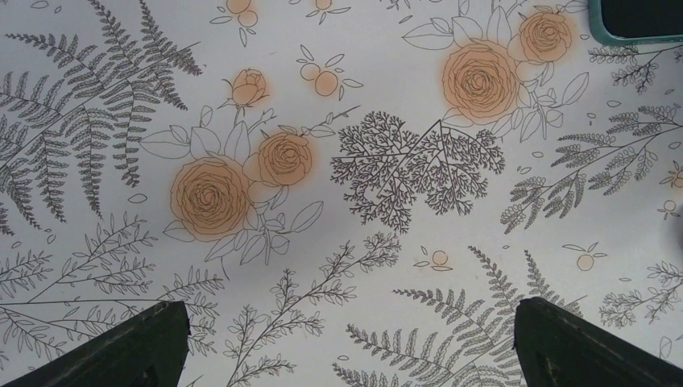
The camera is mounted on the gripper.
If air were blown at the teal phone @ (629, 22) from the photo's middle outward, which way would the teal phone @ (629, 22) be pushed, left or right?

right

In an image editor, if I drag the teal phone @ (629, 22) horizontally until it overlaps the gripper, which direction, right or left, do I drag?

left

